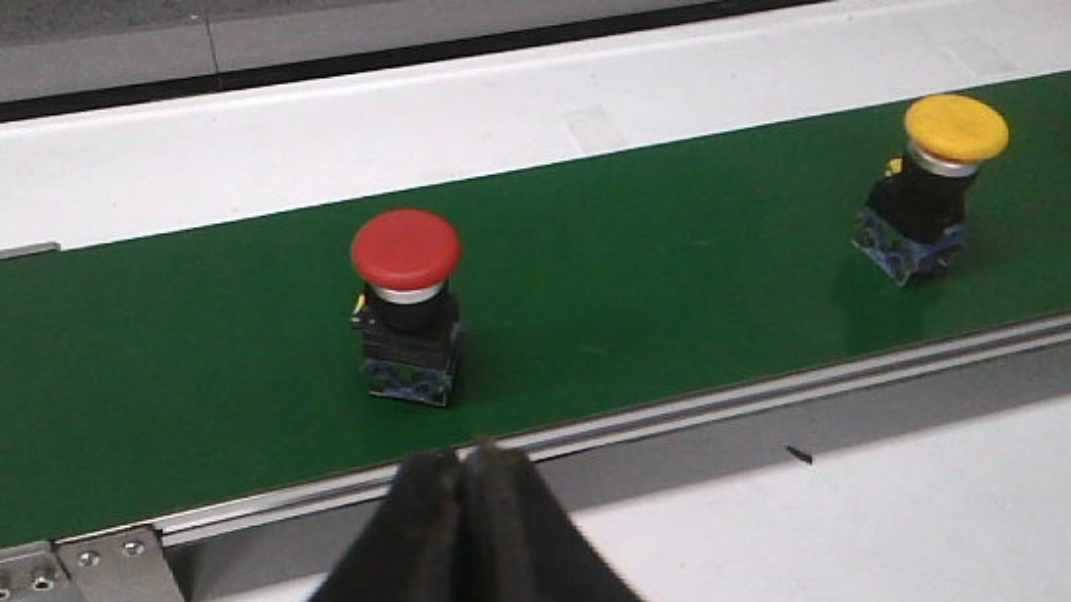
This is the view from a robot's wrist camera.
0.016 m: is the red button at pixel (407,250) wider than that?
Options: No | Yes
Yes
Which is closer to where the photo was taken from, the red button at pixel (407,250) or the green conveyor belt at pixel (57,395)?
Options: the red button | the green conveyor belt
the red button
